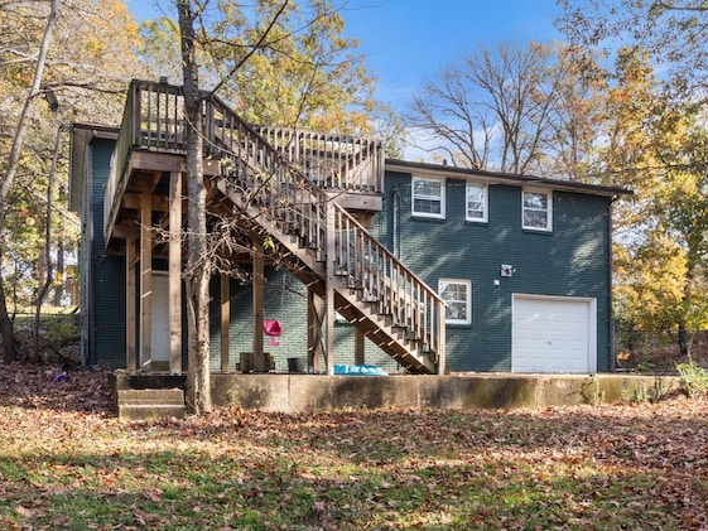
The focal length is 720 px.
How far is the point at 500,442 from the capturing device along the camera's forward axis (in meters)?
8.83

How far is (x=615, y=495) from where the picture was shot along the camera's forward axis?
6.79 metres

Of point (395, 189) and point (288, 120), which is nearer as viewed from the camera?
point (395, 189)

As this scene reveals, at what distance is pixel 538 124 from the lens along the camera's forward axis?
34023 mm

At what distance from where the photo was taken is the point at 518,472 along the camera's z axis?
7.39 m

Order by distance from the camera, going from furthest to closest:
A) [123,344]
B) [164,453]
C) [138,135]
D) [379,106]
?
[379,106] → [123,344] → [138,135] → [164,453]

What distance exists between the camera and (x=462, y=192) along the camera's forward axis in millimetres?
19190

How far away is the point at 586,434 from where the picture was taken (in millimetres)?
9355

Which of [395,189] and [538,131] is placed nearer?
[395,189]

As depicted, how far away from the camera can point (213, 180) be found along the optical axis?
10472mm

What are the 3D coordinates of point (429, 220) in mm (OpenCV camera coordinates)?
(1980, -1189, 18825)

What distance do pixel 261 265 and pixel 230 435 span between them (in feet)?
14.4

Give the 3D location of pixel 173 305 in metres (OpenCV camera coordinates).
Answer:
(-2.58, 0.58, 10.27)

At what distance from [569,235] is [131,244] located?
479 inches

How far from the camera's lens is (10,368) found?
15268 mm

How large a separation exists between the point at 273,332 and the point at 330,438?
28.0 ft

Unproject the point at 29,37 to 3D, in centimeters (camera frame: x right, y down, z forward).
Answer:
(-873, -615, 1931)

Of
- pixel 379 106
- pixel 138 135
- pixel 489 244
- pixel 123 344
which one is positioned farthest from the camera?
pixel 379 106

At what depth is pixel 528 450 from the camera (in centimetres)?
842

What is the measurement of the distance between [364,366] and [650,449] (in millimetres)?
5365

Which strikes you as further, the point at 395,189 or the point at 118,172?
the point at 395,189

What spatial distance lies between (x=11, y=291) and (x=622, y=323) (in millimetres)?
20673

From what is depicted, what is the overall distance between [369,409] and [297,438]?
2.42 m
